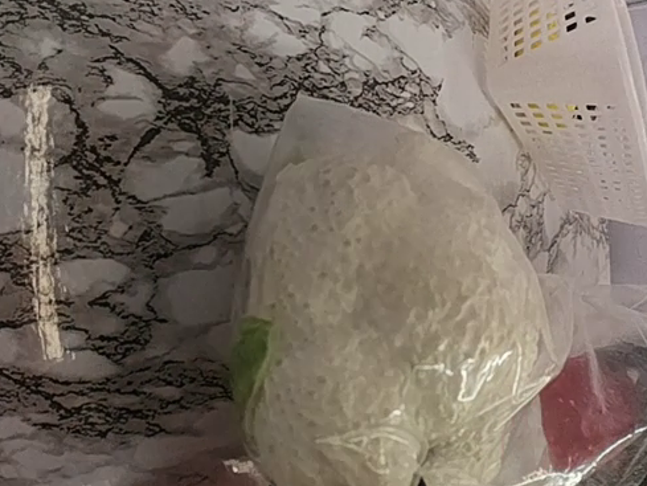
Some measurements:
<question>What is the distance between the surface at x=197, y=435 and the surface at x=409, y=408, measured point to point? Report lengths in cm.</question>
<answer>8.0</answer>
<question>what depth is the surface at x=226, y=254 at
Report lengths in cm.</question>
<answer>13.7</answer>
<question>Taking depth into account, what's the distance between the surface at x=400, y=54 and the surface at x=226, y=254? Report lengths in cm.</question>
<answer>14.2</answer>
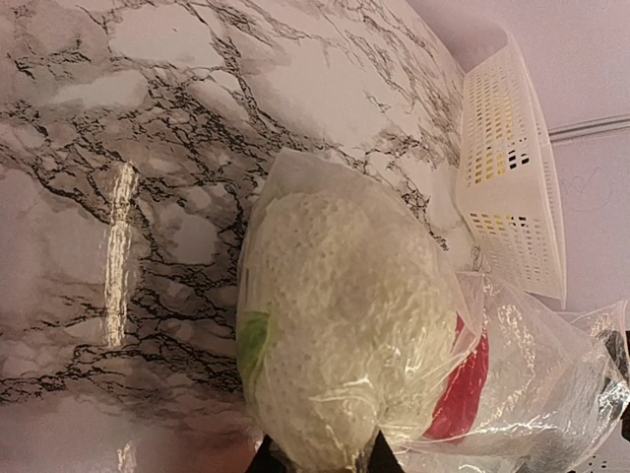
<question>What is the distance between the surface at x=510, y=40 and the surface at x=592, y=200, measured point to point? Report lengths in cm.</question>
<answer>52.0</answer>
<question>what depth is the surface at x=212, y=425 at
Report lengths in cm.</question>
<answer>12.5</answer>
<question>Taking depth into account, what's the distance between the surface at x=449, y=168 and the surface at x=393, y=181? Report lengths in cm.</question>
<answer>13.0</answer>
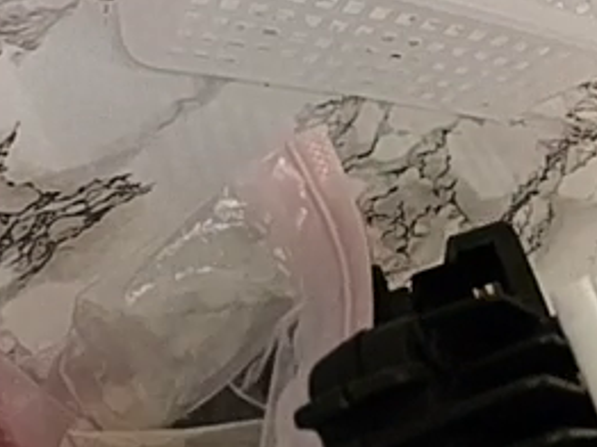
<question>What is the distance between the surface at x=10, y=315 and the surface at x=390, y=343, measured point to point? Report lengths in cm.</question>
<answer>20.4</answer>
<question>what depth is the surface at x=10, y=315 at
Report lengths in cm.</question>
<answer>24.7</answer>
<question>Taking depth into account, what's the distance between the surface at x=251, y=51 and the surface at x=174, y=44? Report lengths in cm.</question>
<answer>3.0</answer>
